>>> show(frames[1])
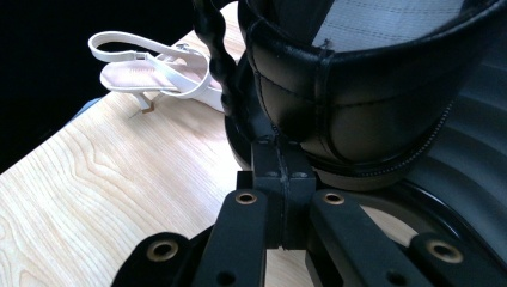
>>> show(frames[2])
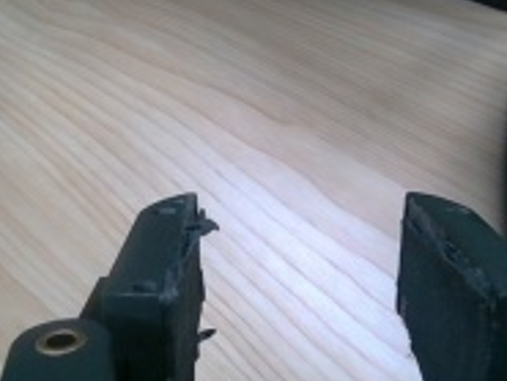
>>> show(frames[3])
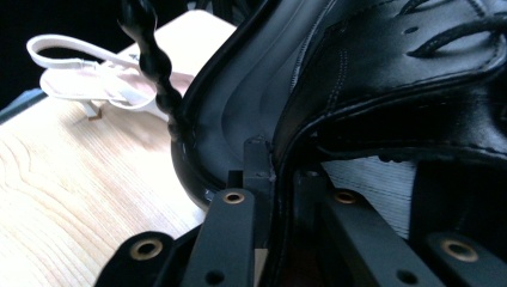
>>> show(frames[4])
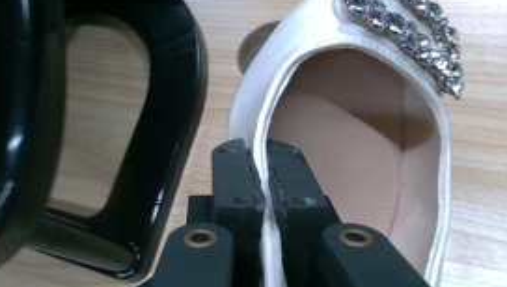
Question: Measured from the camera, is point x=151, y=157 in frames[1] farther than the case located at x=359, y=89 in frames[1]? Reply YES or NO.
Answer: YES

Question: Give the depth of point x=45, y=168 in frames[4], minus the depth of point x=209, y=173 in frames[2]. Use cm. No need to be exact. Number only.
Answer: -10

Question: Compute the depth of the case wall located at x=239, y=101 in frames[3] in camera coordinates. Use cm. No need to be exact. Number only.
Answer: 20

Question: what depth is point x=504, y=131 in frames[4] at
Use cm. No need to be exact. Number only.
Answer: 21

